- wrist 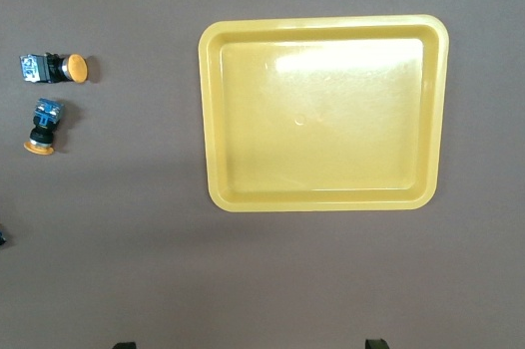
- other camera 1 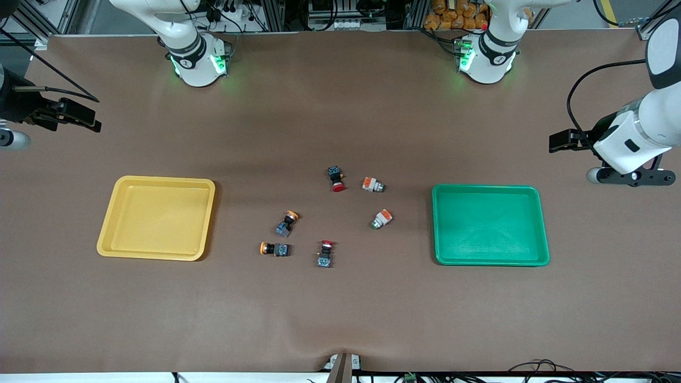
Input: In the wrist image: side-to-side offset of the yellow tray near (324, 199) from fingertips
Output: 3.3 inches to the right to line up with the yellow tray near (324, 199).
